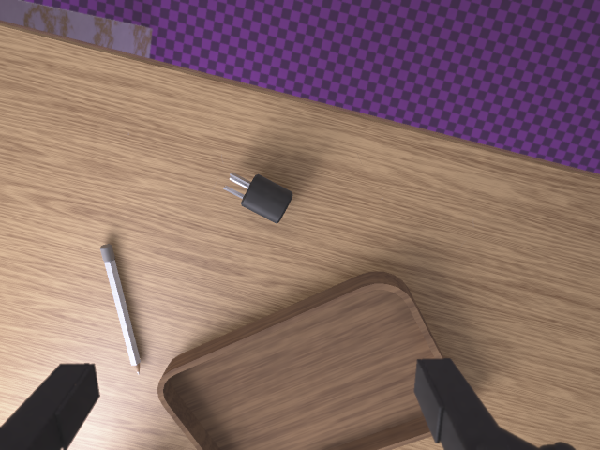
- What is the forward (approach-axis) distance from the jaw tips to the pencil at pixel (121, 305) in inches?
= 10.1
- Measured only along the gripper's pointing direction, how far away from the fingertips is the charger at pixel (262, 196) in inches?
= 8.7
- Determine if the end effector, advanced 8 in along its pointing direction, would still be short of the tray at pixel (309, 375). True or false?
= True
- Estimate how much forward motion is left before the fingertips come level with the spot at pixel (90, 217). [inches]
= 10.4
- What's the distance between the gripper's fingertips and the spot at pixel (508, 339) in inches?
= 13.7
- How far do I shift left or right to line up with the spot at pixel (49, 362) in inches?
= 9.5 to the left
- My fingers vs the tray at pixel (309, 375): how far apart, left to right in inches?
= 1.1 to the right
